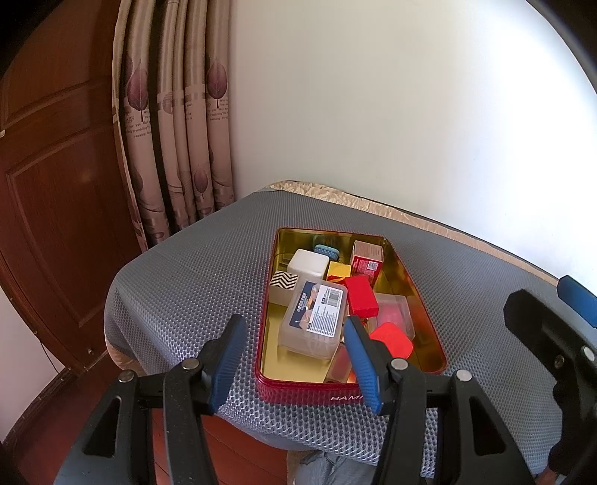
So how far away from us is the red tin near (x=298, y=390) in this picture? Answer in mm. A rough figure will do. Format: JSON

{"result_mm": 156}

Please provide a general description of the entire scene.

A room is shown with a table covered in a grey textured cloth, next to a plain white wall. Various small boxes and plastic containers lie on the table, gathered in a metallic tray with a gold-coloured interior. A brown panelled door and patterned curtains appear on the left, while black gripper parts with blue pads are visible in the foreground.

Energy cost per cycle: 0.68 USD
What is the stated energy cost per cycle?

0.68 USD

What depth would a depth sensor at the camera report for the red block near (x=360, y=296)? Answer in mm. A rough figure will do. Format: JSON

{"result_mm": 259}

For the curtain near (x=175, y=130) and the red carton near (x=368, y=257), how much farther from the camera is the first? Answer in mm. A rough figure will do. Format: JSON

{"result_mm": 283}

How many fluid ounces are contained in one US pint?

One US pint contains 16 US fluid ounces.

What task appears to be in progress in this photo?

The gripper appears to be positioned for picking up or sorting small items in a tray.

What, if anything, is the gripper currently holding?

Nothing visible

